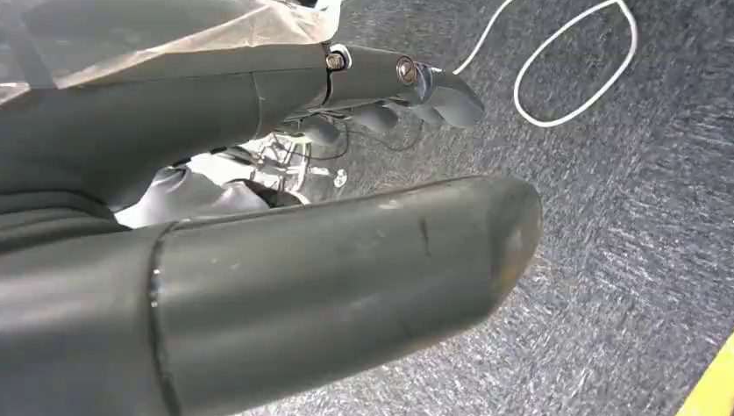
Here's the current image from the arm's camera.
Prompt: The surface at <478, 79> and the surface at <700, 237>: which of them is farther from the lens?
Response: surface at <478, 79>

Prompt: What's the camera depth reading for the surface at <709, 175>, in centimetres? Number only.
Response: 48.5

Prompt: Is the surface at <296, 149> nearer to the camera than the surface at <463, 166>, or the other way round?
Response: surface at <463, 166>

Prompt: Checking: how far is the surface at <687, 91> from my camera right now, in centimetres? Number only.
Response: 52.7

